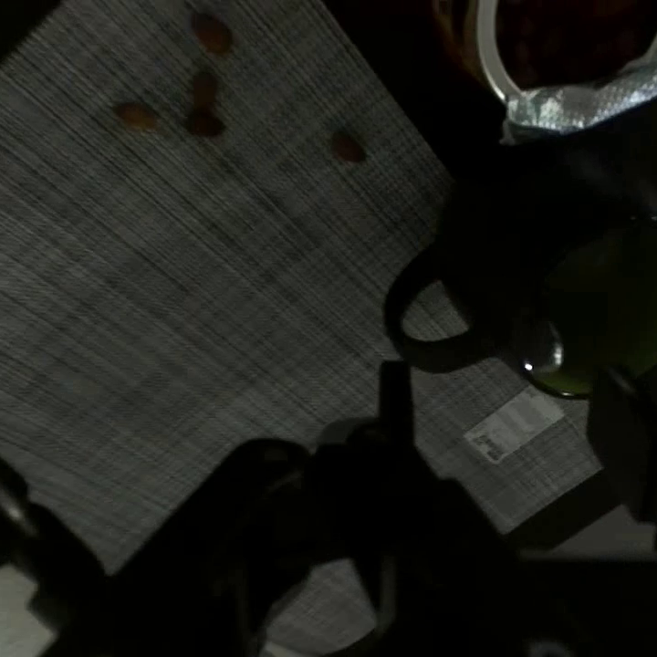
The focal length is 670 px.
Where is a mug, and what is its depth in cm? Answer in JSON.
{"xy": [567, 258], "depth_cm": 24.8}
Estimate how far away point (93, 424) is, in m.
0.369
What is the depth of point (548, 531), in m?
0.533
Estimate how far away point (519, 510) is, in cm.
50.8
